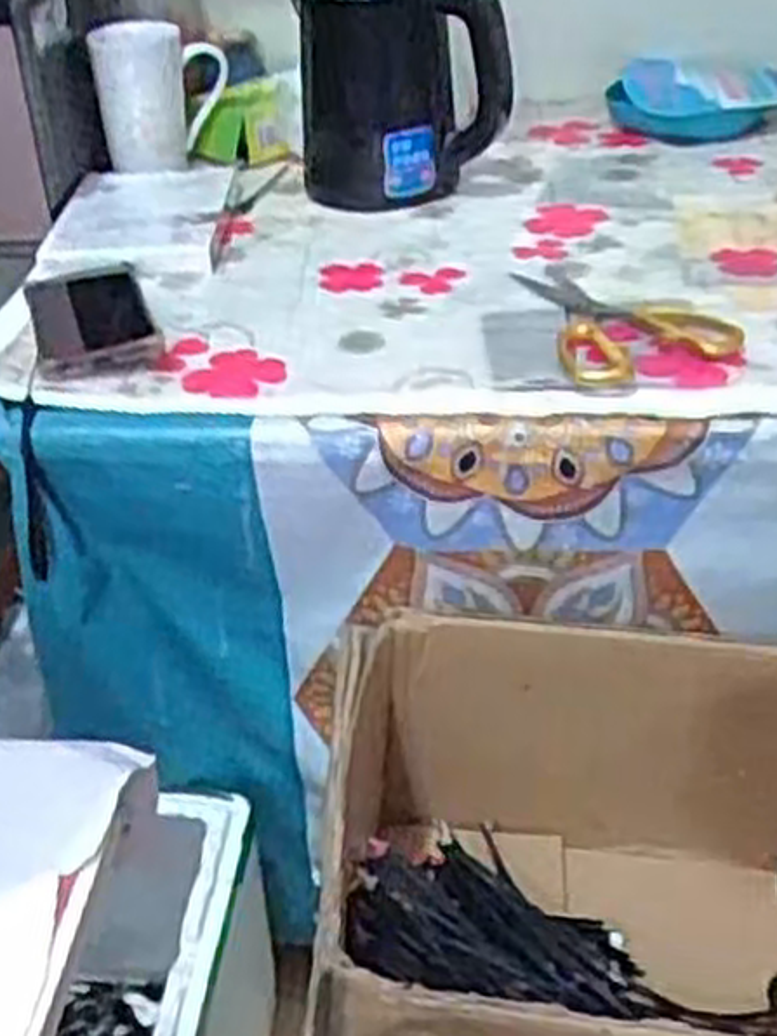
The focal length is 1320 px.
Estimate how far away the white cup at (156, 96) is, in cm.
114.0
